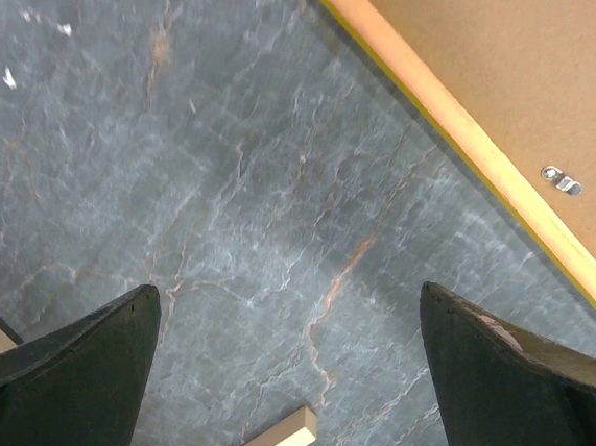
3D dist the point at (235, 27) to the point at (516, 44) (cm):
15.2
spatial distance the point at (505, 14) to the point at (457, 340) (cm):
19.9
distance from camera to the point at (380, 353) (cm):
29.7
